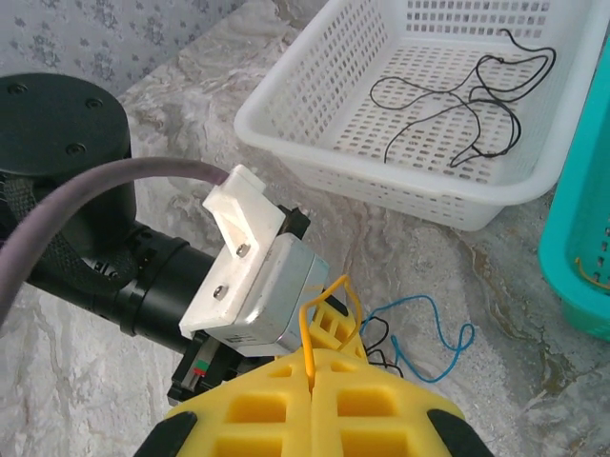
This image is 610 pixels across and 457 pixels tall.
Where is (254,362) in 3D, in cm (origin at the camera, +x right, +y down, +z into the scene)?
(-2.5, 6.5, 18.1)

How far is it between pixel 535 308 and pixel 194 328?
10.32 inches

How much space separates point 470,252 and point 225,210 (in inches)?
9.88

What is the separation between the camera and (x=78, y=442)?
1.046 ft

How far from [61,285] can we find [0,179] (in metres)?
0.078

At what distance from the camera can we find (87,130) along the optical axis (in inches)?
5.62

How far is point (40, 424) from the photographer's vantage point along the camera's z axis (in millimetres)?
337

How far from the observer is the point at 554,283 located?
0.195 metres

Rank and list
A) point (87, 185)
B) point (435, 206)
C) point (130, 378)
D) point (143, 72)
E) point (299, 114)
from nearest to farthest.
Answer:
point (87, 185) → point (435, 206) → point (130, 378) → point (299, 114) → point (143, 72)

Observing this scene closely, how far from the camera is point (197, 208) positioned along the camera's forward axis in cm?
44.1

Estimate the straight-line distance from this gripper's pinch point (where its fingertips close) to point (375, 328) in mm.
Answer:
230

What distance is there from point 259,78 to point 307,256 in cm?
48.1

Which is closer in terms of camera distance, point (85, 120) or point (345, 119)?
point (85, 120)

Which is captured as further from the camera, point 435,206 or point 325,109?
point 325,109

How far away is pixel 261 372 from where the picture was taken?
0.079 m

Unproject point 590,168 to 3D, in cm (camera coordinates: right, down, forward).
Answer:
(17.7, -3.8, 23.0)

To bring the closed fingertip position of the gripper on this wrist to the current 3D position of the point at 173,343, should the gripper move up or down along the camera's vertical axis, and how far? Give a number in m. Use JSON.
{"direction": "down", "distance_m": 0.025}

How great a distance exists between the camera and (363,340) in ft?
1.011

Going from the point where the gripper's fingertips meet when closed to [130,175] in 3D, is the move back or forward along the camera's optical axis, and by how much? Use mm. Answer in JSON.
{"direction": "forward", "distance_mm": 30}

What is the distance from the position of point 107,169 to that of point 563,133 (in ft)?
0.887

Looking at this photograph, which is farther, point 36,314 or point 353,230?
point 36,314

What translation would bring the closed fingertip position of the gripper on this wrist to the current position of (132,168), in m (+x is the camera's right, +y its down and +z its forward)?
(-0.059, -0.056, 0.031)

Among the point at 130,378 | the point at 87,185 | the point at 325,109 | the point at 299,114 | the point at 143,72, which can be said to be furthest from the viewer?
the point at 143,72

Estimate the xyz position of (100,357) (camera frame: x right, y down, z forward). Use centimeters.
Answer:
(-20.1, 12.6, 36.0)

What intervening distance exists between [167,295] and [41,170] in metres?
0.084

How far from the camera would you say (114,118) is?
15.1cm

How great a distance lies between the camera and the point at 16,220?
149mm
